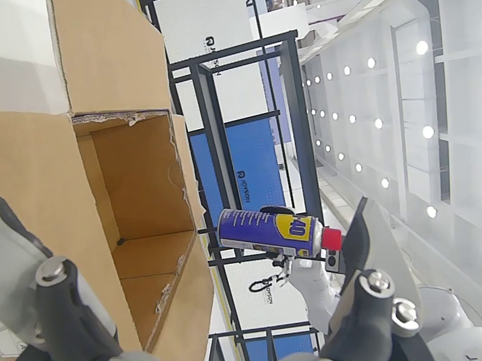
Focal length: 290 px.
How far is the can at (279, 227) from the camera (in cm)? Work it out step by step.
Real span: about 6.5 cm
Opposite edges: (277, 253), (281, 213)
Span in the image = sqrt((281 - 277)^2 + (253 - 213)^2) = 40 px
Distance = focal length * real span / span in the image = 290 * 6.5 / 40 = 47.1 cm
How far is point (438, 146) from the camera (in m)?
4.508
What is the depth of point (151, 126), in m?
0.506
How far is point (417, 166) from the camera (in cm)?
491.0
